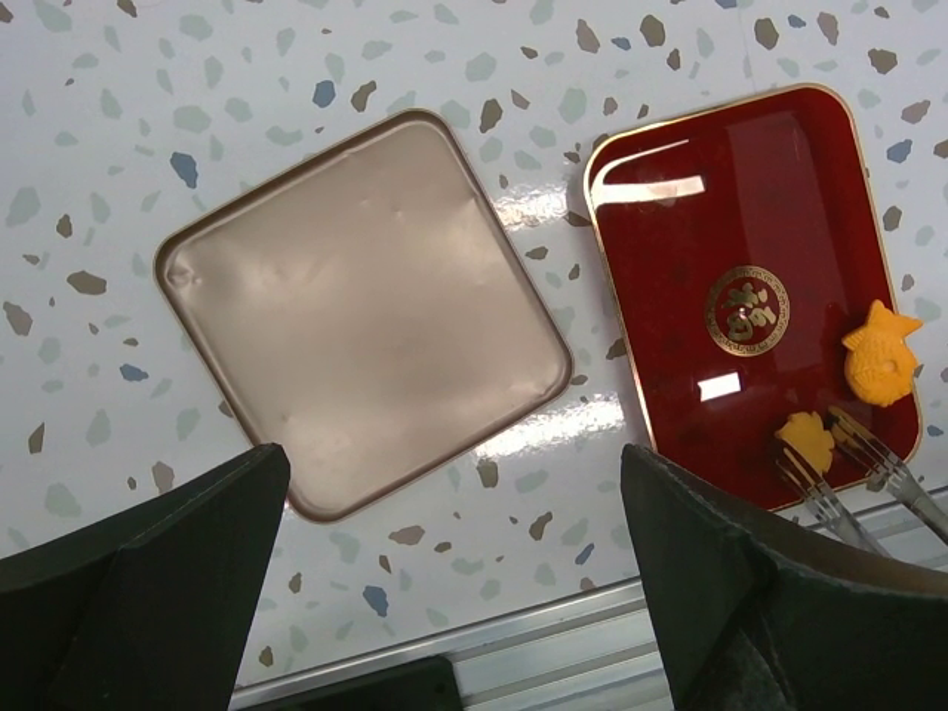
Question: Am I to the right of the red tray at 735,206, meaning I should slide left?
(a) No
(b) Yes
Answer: a

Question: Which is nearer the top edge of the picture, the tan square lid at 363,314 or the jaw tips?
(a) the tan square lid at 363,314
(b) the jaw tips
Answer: a

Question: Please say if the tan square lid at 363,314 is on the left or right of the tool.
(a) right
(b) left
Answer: b

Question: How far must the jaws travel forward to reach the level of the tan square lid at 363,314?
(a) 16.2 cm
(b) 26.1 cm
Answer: a

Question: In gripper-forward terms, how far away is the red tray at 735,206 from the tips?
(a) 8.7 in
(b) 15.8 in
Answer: a

